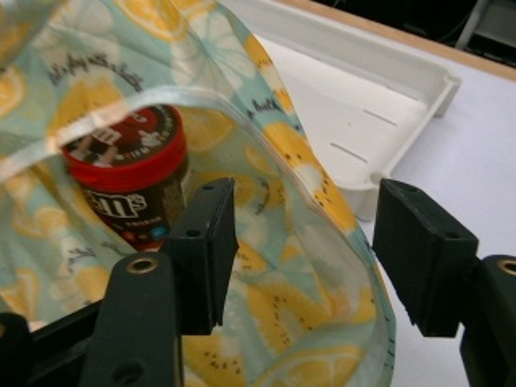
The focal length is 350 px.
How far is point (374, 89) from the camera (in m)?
0.36
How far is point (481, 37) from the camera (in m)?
1.44
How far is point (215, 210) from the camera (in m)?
0.09
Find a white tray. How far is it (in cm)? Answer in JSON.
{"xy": [370, 92], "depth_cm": 35.4}
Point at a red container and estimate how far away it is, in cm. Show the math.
Pixel: (126, 162)
Opposite edges: (91, 205), (187, 160)
Apparent span = sqrt((187 - 91)^2 + (205 - 160)^2) = 106 px
Real span ≈ 5.4 cm
Distance from the camera = focal length * real span / apparent span = 350 * 5.4 / 106 = 17.8 cm
